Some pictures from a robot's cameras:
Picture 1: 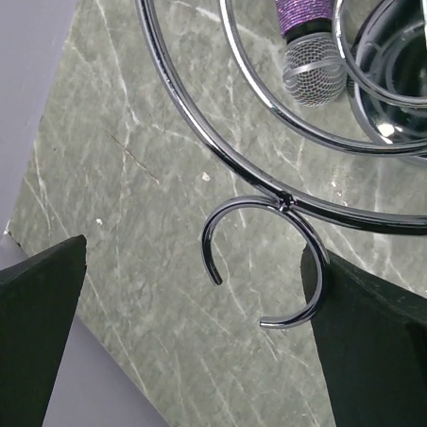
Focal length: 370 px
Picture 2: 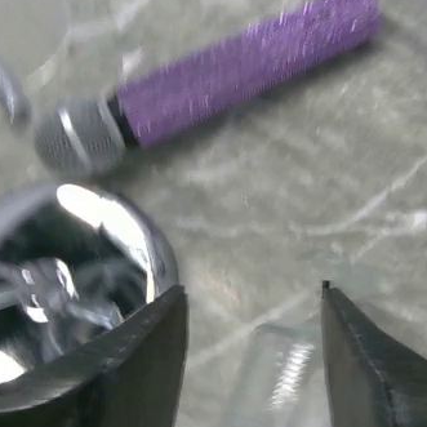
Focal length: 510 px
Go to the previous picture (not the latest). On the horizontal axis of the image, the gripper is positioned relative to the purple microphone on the left.
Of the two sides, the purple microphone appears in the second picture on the left.
